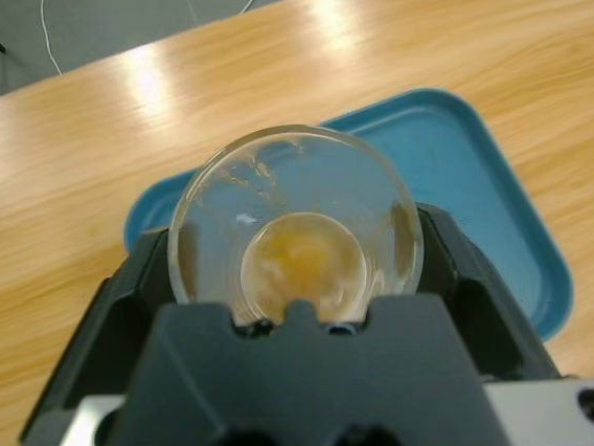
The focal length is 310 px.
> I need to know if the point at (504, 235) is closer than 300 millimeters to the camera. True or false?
True
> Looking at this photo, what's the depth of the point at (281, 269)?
Approx. 113 millimeters
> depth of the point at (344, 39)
Approx. 242 millimeters
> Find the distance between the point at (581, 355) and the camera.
Approx. 174 millimeters
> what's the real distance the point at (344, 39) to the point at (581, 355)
Approx. 260 millimeters
